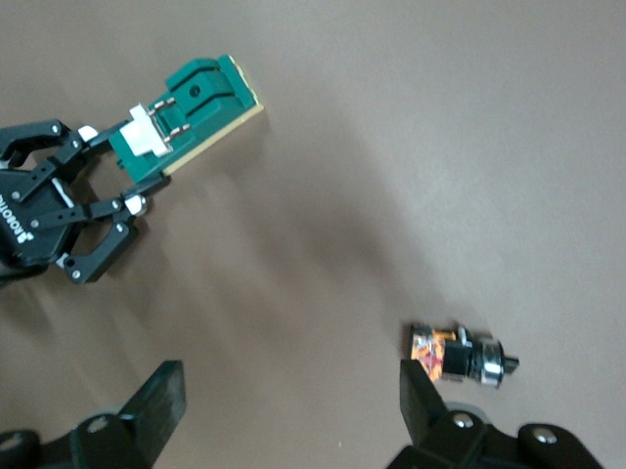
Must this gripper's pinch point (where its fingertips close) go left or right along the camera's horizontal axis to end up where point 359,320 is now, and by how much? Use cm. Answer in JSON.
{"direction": "right", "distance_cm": 4.7}

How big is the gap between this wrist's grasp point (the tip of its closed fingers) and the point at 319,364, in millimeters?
169

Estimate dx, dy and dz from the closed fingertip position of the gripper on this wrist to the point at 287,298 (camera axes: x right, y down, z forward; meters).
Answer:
(-0.013, -0.007, 0.159)

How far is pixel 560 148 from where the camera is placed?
273 mm

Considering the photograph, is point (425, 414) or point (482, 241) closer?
point (425, 414)

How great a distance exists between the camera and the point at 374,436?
12.69 inches

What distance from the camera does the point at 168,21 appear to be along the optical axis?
12.37 inches

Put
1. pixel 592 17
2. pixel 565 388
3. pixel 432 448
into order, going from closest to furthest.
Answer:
1. pixel 432 448
2. pixel 592 17
3. pixel 565 388

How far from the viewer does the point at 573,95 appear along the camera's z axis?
26.8cm

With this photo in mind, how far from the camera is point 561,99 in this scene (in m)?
0.27

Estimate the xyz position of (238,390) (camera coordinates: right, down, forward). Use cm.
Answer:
(-7.0, 14.0, 34.1)

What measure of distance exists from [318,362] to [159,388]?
21.0 cm

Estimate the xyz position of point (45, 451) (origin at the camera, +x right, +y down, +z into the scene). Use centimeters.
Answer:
(-7.4, 6.0, 10.3)

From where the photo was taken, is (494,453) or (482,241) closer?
(494,453)

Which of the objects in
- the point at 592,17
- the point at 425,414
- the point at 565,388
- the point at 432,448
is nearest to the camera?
the point at 432,448

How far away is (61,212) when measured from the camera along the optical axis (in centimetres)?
28.8

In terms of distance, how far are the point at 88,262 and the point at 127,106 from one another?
13.8 centimetres

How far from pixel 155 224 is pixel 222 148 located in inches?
3.67

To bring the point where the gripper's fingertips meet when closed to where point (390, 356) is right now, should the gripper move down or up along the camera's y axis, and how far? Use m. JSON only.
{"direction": "down", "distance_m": 0.039}

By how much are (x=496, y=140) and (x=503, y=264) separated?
94mm

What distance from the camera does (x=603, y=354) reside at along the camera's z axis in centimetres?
28.3

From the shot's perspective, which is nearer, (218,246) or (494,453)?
(494,453)

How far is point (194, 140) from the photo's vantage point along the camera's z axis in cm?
29.3

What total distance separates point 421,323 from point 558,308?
10.2cm

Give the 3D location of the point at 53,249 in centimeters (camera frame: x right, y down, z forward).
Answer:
(-20.3, 1.1, 29.1)

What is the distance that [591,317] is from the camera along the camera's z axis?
0.28 metres
